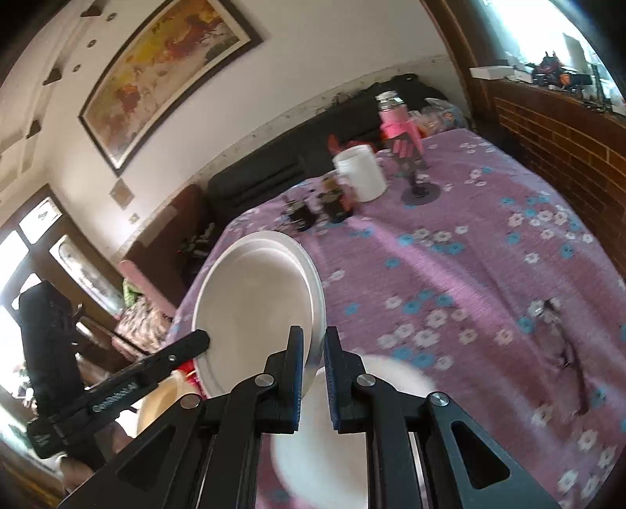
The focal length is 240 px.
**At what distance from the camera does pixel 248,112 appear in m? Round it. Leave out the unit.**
1.5

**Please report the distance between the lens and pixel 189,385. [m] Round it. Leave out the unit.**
0.3

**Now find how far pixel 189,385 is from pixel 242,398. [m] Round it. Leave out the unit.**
0.3

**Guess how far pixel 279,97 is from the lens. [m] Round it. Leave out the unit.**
1.4

